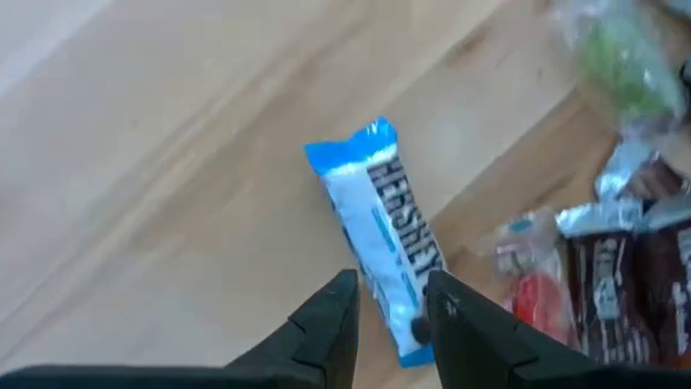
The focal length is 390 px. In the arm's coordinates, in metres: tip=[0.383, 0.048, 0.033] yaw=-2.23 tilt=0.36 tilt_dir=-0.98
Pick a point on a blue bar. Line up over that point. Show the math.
Blue bar: at (386, 225)
Where the gripper would land: (380, 276)
Offset right in the image ≈ 0.002 m
Offset up in the image ≈ 0.018 m
Image right, in the arm's axes = (cos(yaw), sin(yaw)) = (cos(-2.23), sin(-2.23)) = (-0.612, -0.790)
Image up, in the arm's axes = (-sin(yaw), cos(yaw)) = (0.790, -0.612)
Move = offset right × image right + offset up × image up = 0.002 × (-0.612, -0.790) + 0.018 × (0.790, -0.612) = (0.013, -0.013) m
Target = tip + move = (0.383, 0.048) + (0.013, -0.013) = (0.396, 0.035) m
Distance to move = √(0.013² + (-0.013)²) = 0.018 m
Lined up already (within 0.02 m)? 0.018 < 0.02, so yes
